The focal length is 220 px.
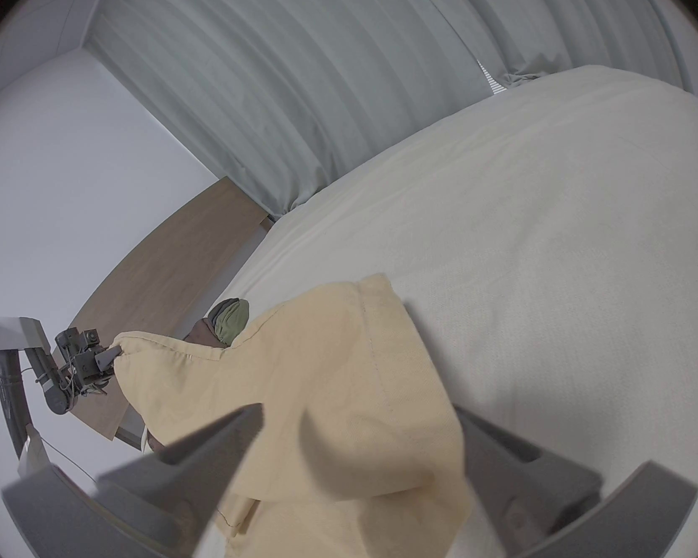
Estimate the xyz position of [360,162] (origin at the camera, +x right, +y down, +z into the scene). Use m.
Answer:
(0.062, -0.610, 1.071)

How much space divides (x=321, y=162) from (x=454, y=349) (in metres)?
1.198

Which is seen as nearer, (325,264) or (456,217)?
(456,217)

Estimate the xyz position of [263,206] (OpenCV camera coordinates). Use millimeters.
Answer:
(-561, -486, 1357)

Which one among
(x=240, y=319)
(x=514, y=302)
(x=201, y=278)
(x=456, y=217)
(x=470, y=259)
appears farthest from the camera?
(x=201, y=278)

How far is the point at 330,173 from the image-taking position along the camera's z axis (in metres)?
1.147

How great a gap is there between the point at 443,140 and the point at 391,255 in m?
0.472

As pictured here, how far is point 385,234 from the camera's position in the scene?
331 millimetres

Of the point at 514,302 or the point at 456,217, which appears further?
the point at 456,217

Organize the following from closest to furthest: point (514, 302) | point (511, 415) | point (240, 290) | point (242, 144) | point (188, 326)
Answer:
point (511, 415)
point (514, 302)
point (240, 290)
point (188, 326)
point (242, 144)

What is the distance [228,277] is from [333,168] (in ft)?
2.729

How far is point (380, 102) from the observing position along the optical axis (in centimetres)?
83.5

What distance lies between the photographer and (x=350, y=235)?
420mm

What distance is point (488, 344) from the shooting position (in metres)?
0.126

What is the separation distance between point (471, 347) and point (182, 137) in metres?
1.778

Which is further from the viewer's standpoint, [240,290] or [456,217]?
[240,290]

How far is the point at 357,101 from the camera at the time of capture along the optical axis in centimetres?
85.0

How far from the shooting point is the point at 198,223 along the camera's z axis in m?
1.032

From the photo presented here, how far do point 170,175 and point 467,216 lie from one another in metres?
1.556

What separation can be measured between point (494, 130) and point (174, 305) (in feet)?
4.212

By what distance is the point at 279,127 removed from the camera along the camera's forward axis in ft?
3.302

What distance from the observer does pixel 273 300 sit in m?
0.457

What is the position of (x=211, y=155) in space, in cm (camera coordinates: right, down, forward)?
(-86.6, -79.5, 113.6)
